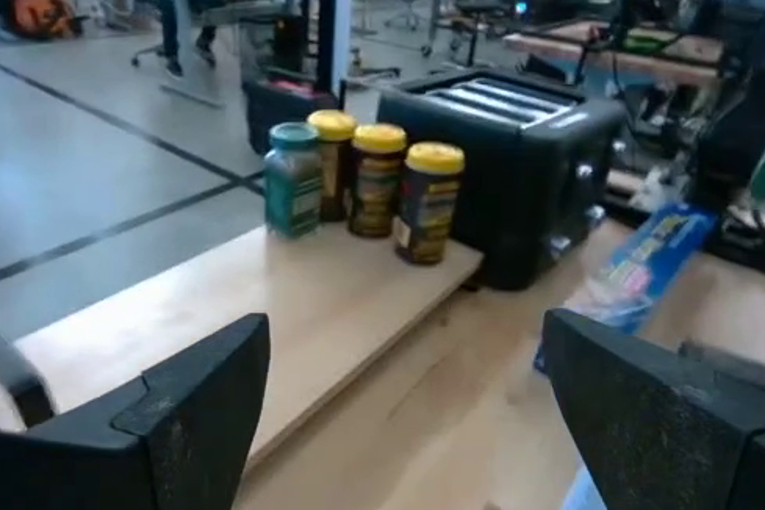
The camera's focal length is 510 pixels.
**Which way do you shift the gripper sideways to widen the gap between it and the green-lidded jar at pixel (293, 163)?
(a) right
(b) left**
a

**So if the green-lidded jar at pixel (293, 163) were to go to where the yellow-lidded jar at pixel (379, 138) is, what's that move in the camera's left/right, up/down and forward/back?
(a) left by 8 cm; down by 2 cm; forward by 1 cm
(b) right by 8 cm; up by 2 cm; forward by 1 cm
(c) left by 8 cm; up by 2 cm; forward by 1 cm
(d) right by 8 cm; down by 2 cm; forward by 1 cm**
b

